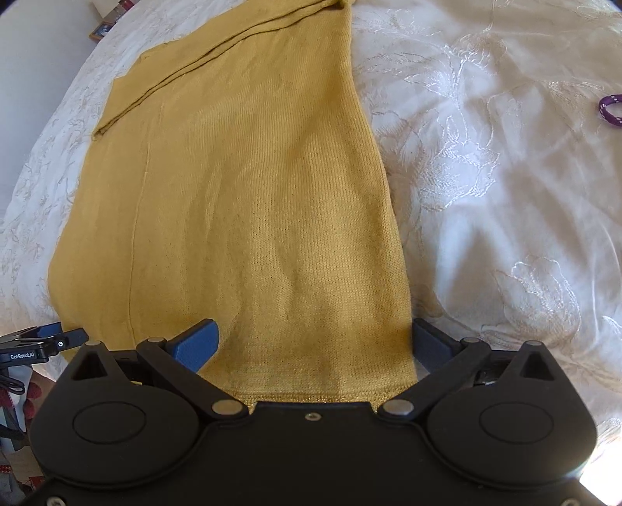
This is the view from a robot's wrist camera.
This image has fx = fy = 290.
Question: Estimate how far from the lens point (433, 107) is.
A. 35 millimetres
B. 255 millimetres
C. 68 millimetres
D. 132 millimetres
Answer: D

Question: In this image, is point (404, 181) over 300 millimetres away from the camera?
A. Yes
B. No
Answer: B

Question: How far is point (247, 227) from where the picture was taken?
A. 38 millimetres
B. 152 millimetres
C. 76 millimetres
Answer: B

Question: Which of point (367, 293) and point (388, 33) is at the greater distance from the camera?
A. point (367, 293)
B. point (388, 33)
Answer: B

